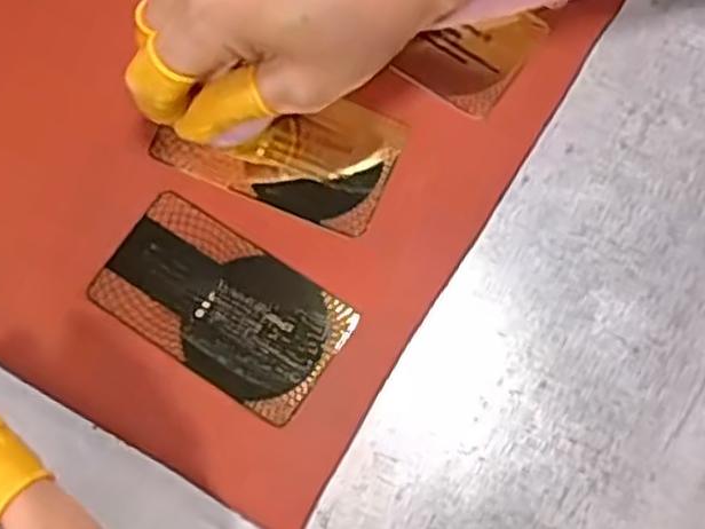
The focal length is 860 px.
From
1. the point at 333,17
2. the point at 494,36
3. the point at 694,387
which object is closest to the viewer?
the point at 333,17

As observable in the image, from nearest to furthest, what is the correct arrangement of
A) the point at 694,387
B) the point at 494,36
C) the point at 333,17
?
the point at 333,17 < the point at 694,387 < the point at 494,36

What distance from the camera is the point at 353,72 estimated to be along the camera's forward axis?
283 millimetres

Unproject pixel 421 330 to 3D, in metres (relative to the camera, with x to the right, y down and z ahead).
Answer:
(0.024, 0.023, 0.303)

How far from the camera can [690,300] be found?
0.996ft

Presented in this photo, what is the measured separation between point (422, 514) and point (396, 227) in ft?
0.33

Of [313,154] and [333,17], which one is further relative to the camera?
[313,154]

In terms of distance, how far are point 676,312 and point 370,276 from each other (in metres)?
0.11

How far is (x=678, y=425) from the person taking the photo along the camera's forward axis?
29.1cm

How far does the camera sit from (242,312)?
0.30m

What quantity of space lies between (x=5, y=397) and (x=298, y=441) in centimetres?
10.6

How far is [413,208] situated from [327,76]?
0.190 feet

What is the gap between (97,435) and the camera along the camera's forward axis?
0.981ft

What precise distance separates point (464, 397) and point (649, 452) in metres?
0.07

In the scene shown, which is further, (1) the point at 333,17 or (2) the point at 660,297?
(2) the point at 660,297

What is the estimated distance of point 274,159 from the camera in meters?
0.32

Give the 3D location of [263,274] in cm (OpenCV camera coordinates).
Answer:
(-3.1, 0.3, 30.4)

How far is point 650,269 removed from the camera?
12.13 inches

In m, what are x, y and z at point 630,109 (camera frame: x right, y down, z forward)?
(0.106, -0.059, 0.326)

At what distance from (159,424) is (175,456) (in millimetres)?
12

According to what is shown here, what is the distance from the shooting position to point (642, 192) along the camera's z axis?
0.32m

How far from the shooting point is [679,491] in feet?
0.94

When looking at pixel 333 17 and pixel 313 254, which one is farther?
pixel 313 254
